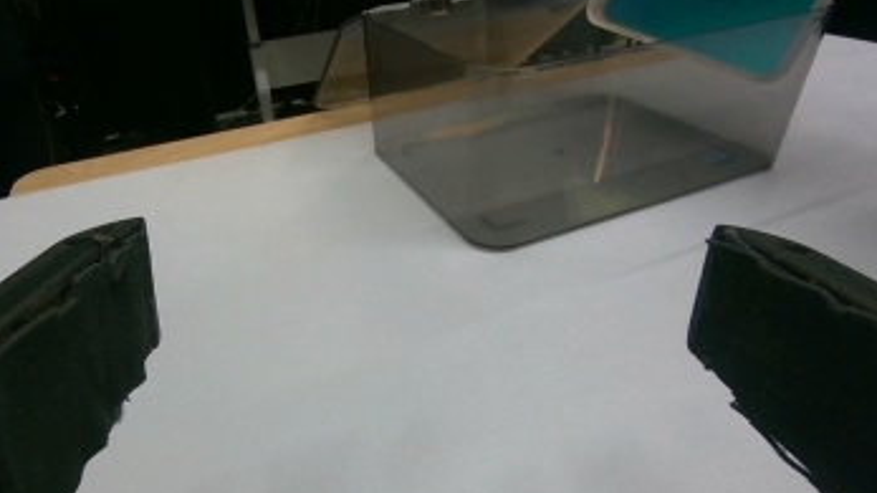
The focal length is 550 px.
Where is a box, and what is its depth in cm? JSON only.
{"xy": [552, 125], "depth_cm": 25.9}
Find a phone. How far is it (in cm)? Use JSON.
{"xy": [759, 3], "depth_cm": 32.6}
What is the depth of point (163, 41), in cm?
158.7
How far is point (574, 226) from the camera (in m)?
0.300
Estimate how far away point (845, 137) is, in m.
0.379
